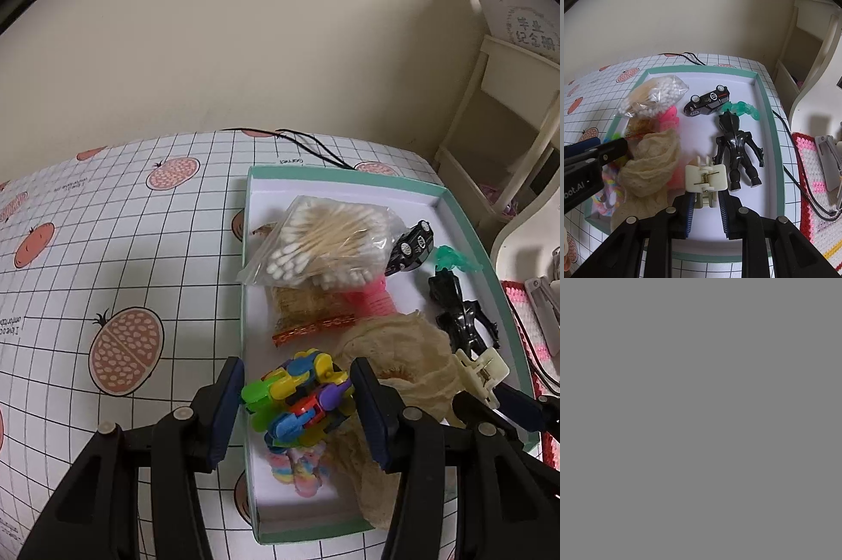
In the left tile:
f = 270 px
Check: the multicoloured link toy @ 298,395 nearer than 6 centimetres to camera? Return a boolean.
false
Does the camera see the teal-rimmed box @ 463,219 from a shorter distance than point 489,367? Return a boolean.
false
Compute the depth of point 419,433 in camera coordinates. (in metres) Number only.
0.058
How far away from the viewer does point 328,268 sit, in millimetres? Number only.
154
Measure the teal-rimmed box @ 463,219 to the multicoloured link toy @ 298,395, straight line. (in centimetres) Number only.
26.4
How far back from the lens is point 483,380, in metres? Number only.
0.114
